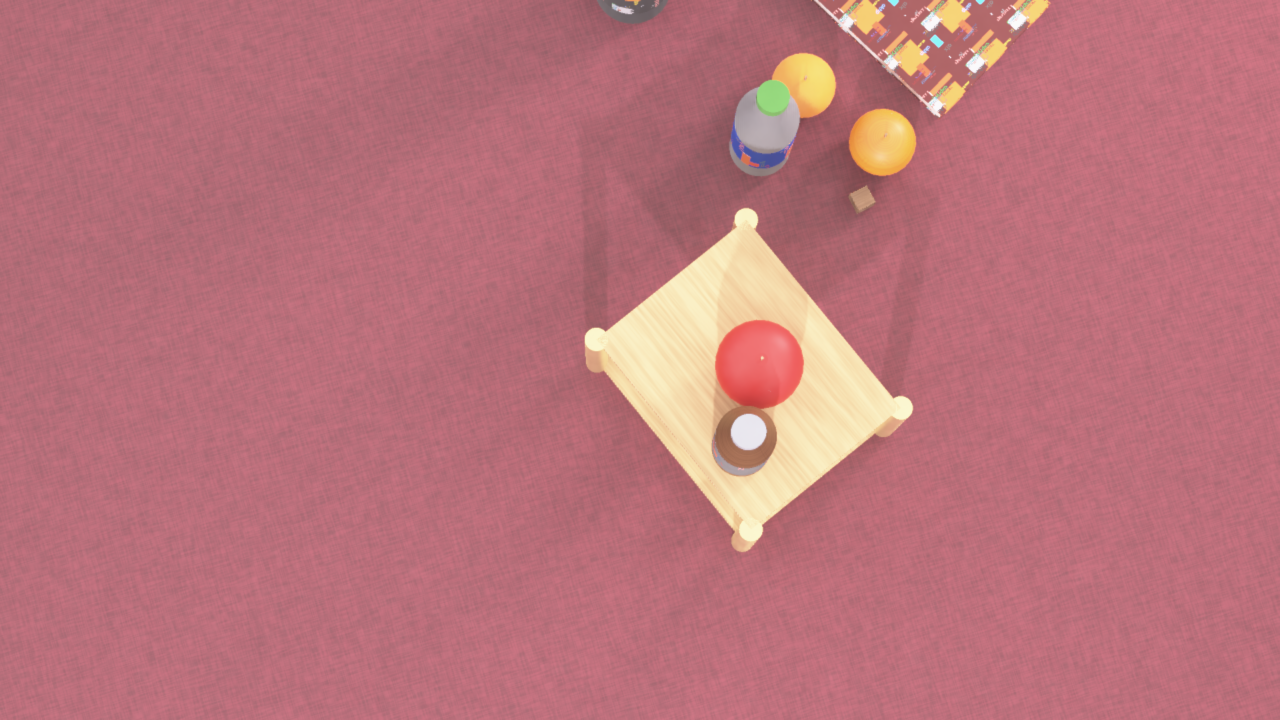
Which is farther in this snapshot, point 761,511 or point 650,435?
point 650,435

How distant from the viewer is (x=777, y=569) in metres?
2.803

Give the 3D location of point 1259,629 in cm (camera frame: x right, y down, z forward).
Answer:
(59.6, 25.9, 280.2)

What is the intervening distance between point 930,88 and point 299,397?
0.684 m

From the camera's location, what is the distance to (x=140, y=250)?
9.297ft

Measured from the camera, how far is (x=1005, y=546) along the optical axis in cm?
280.9

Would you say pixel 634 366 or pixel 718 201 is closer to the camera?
pixel 634 366

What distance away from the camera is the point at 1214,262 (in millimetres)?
2845

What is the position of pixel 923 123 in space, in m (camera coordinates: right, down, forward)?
(0.278, -0.232, 2.858)

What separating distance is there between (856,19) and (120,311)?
77.1 centimetres

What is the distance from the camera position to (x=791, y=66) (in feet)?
9.219

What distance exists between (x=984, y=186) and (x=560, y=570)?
55.9cm

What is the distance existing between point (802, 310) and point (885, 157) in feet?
0.718

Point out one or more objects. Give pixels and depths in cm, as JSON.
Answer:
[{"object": "block", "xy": [861, 199], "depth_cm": 282.9}]

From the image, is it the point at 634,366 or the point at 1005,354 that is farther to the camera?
the point at 1005,354

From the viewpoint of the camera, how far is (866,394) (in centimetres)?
265.6

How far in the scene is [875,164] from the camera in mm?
2805

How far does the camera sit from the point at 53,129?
2.847 m
